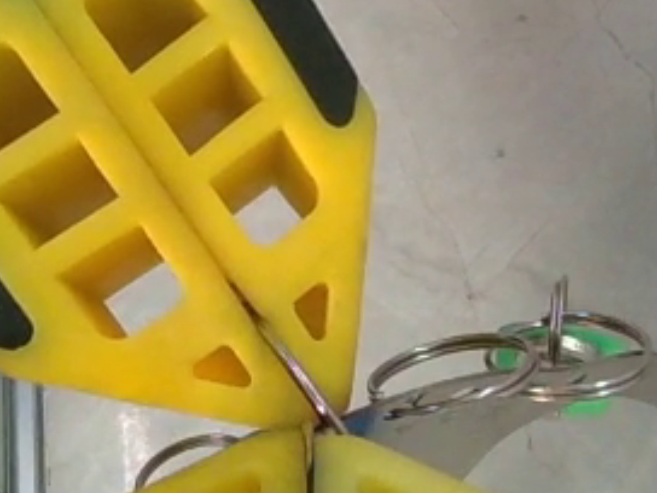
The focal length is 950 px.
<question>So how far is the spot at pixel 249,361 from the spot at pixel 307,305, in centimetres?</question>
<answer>0.9 centimetres</answer>
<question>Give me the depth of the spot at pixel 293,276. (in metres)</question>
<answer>0.107 metres</answer>
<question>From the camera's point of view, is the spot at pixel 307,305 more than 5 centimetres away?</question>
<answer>yep</answer>
